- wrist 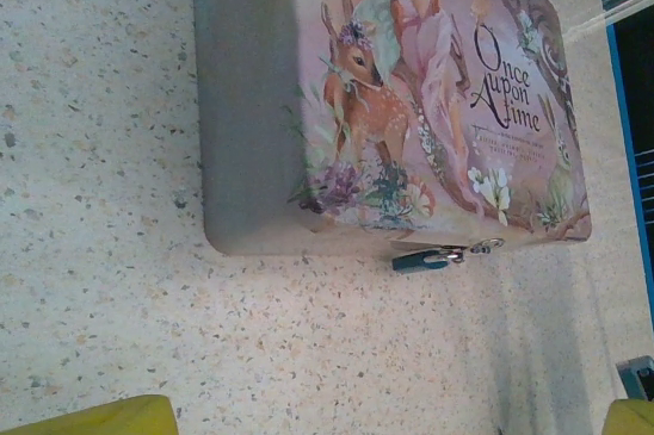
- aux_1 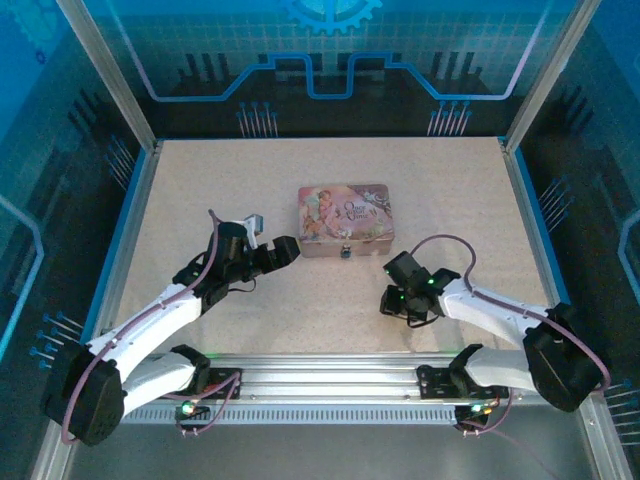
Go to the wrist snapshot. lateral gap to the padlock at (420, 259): Right 0.7 inches
